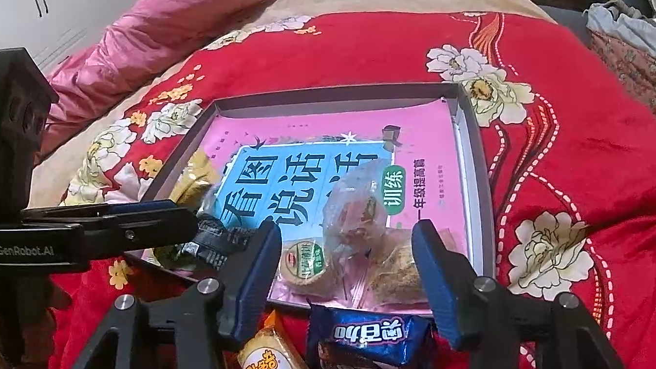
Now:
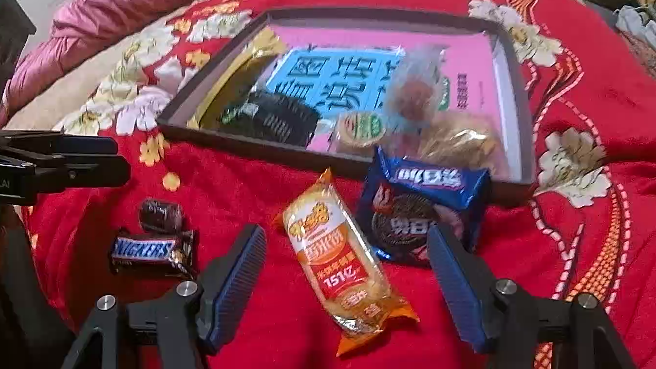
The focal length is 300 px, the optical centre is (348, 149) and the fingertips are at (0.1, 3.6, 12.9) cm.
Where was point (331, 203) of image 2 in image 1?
[278, 351]
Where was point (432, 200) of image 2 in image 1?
[370, 358]
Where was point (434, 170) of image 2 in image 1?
[372, 325]
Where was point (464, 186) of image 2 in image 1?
[406, 337]
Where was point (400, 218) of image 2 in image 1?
[345, 365]
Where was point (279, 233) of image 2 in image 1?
out of view
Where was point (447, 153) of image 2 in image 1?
[395, 286]
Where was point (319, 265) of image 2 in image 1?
out of view
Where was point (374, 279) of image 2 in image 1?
out of view
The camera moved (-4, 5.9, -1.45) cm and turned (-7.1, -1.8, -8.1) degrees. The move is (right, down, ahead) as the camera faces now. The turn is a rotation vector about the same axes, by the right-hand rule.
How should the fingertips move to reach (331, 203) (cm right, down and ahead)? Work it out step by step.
In image 1: (278, 351)
Lens distortion: too large to triangulate
Depth ≈ 16.5 cm
Right of the camera = (x − centre x) × depth / focal length = (331 − 348) × 16.5 / 300 = -0.9 cm
Down from the camera = (y − centre y) × depth / focal length = (203 − 149) × 16.5 / 300 = 3.0 cm
From the fingertips = (right, down, depth) − fingertips = (-0.9, 3.0, 16.5) − (0.1, 3.6, 12.9) = (-1.0, -0.6, 3.6) cm
Between the fingers? no
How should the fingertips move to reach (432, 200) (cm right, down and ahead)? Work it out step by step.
In image 1: (370, 358)
Lens distortion: too large to triangulate
Depth ≈ 14.3 cm
Right of the camera = (x − centre x) × depth / focal length = (432 − 348) × 14.3 / 300 = 4.0 cm
Down from the camera = (y − centre y) × depth / focal length = (200 − 149) × 14.3 / 300 = 2.4 cm
From the fingertips = (right, down, depth) − fingertips = (4.0, 2.4, 14.3) − (0.1, 3.6, 12.9) = (3.9, -1.2, 1.4) cm
Between the fingers? no
